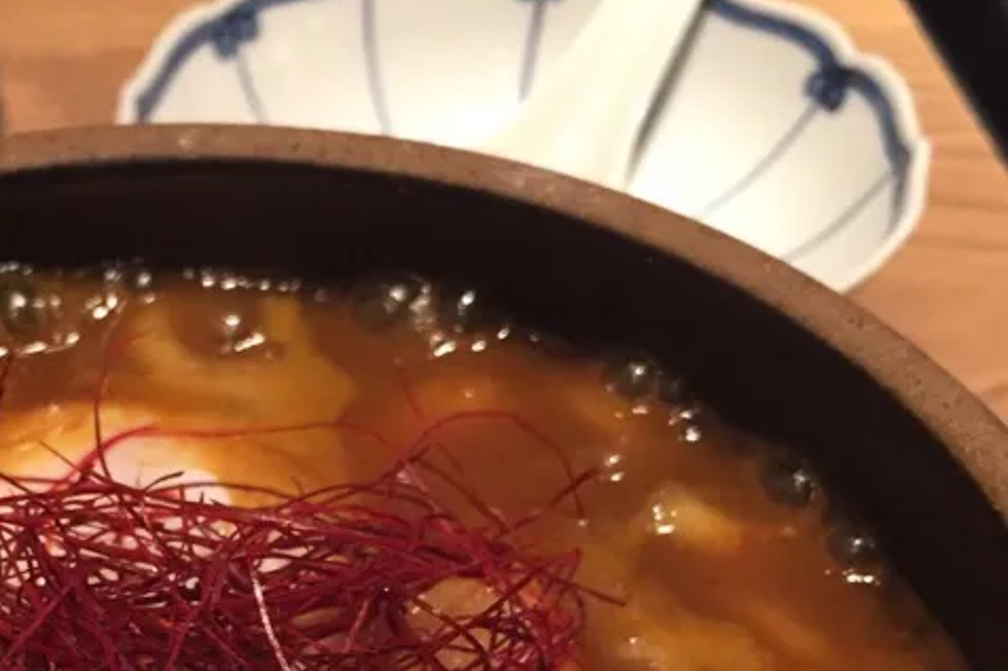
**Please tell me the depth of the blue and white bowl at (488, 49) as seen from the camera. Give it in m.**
Maybe 0.477 m.

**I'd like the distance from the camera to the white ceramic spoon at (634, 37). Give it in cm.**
The white ceramic spoon at (634, 37) sits about 45.2 cm away.

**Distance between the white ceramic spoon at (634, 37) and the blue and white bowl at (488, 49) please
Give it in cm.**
Close to 3.3 cm.

